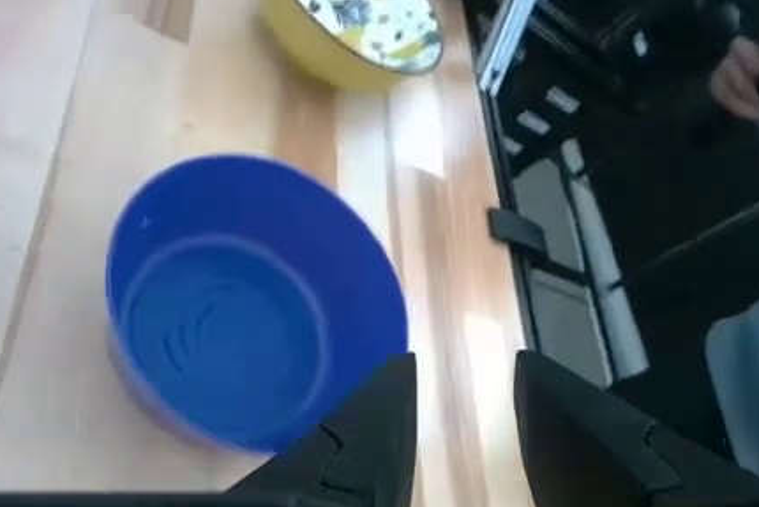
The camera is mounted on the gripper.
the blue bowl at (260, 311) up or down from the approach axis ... Down.
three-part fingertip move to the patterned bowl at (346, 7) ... Left 0.059 m / up 0.097 m / forward 0.323 m.
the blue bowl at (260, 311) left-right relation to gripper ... Left.
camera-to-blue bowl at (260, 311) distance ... 0.263 m.
